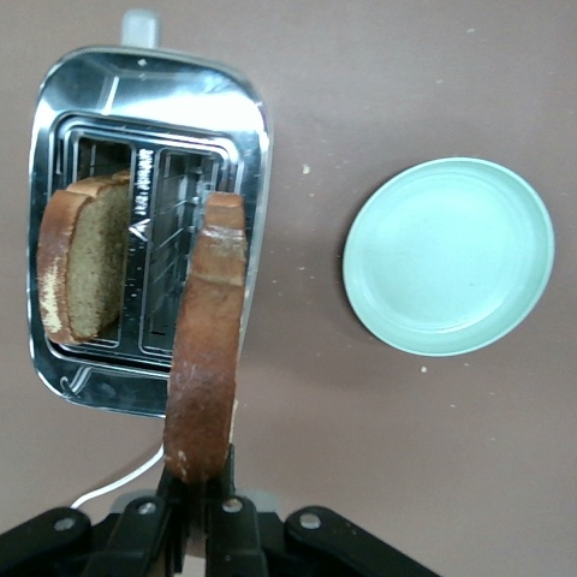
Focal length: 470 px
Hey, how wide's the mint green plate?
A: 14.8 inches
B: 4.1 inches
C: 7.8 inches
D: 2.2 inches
C
